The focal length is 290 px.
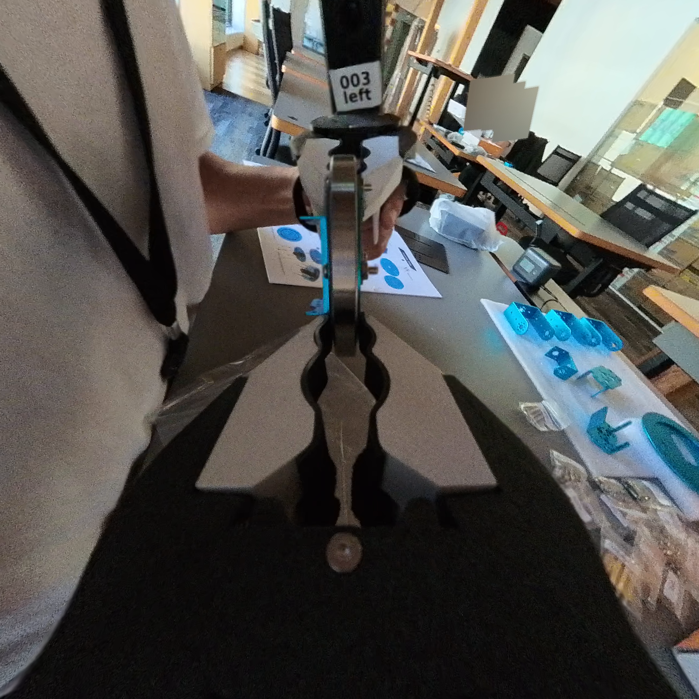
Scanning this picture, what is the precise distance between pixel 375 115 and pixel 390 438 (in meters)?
0.276

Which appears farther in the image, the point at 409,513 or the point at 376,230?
the point at 376,230

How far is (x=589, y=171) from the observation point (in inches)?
165.84

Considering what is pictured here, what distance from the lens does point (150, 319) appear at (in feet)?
0.645

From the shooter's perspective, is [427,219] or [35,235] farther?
[427,219]

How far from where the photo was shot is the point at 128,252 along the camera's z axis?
16.0 cm

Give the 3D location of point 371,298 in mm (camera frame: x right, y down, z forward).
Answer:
(32, -74, 424)

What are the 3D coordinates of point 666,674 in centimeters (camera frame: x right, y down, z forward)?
(23.3, 23.9, 21.6)

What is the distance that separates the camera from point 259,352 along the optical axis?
293mm

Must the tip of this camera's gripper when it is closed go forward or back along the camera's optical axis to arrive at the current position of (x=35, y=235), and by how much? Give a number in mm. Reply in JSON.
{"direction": "back", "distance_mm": 40}

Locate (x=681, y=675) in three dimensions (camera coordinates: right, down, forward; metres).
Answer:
(0.249, 0.244, 0.220)

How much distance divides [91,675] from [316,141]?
0.859 ft

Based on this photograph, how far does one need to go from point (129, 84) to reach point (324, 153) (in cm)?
10.9

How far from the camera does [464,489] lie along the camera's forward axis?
6.3 cm

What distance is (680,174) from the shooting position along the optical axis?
10.890ft

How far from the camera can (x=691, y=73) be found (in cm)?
331.8

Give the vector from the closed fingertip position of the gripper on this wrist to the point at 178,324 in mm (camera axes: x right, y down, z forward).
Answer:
(-139, -5, 87)

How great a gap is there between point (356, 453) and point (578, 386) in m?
0.384

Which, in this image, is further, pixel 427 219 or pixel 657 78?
pixel 657 78

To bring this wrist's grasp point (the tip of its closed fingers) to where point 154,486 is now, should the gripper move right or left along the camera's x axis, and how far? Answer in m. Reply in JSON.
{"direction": "left", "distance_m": 0.042}

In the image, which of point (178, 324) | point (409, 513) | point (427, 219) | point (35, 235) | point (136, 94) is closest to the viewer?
point (409, 513)

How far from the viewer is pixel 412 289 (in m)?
0.477

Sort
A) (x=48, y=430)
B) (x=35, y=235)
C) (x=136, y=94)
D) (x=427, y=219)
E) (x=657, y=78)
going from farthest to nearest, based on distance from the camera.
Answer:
(x=657, y=78)
(x=427, y=219)
(x=136, y=94)
(x=48, y=430)
(x=35, y=235)

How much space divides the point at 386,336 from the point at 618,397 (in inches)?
20.87

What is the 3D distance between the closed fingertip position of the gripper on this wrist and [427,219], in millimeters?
698

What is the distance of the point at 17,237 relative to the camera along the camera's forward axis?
10.6cm

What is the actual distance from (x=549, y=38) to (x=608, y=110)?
195.0cm
